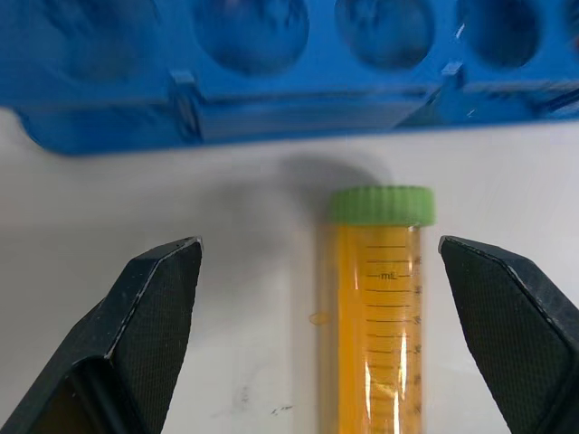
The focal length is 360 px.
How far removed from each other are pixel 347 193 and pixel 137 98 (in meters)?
0.07

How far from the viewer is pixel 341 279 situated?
0.12m

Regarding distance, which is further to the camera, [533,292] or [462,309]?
[462,309]

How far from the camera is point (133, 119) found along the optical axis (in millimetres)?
113

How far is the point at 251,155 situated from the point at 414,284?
0.238 feet

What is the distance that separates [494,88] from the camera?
0.354ft

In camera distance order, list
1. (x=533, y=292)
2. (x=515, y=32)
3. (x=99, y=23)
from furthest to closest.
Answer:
(x=515, y=32) → (x=99, y=23) → (x=533, y=292)

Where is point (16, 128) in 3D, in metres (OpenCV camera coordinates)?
(-0.090, -0.030, 0.116)

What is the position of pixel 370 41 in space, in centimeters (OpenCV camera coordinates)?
(2.5, -5.5, 10.9)

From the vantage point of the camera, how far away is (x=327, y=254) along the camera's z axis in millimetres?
136

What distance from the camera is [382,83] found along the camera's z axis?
0.10 m

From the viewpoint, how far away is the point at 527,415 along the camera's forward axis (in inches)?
2.59

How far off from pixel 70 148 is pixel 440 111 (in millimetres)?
136

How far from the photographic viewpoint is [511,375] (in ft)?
0.23

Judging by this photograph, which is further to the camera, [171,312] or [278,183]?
[278,183]

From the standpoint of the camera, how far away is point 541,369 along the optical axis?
6.2 cm

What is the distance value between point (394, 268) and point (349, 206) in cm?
2.5
